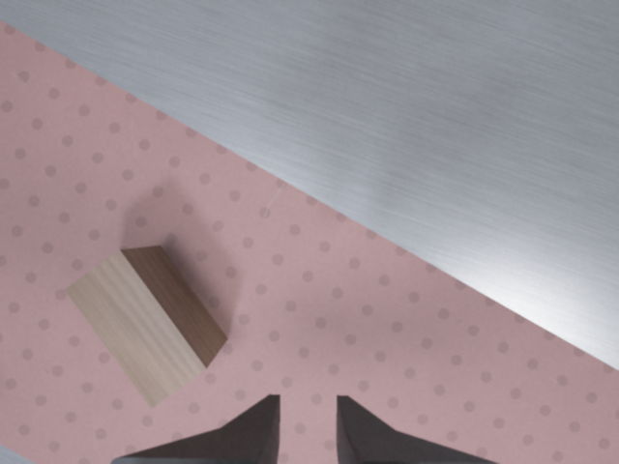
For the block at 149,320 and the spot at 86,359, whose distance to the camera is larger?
The spot at 86,359
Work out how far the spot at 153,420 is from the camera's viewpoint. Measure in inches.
Approx. 8.1 in
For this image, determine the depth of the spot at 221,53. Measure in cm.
Approx. 20.4 cm
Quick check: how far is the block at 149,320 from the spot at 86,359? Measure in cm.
Approx. 7.9 cm
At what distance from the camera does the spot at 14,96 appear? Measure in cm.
Approx. 20.4 cm
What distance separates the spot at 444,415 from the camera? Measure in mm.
Approx. 207 mm
